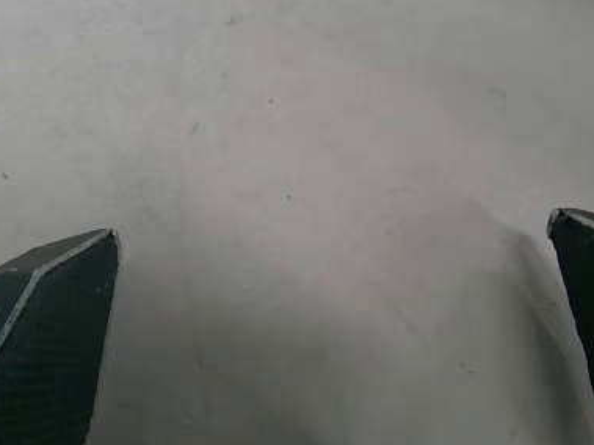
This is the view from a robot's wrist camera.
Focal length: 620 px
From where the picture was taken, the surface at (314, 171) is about 5 inches away.
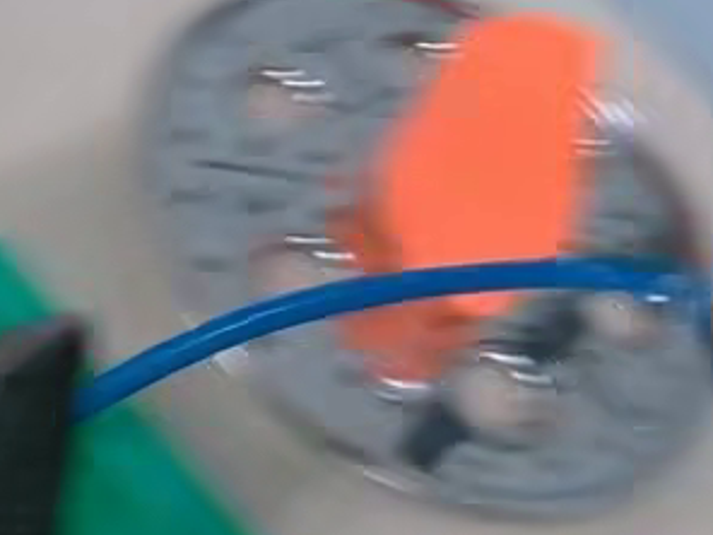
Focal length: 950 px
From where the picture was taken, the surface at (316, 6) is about 13 inches away.
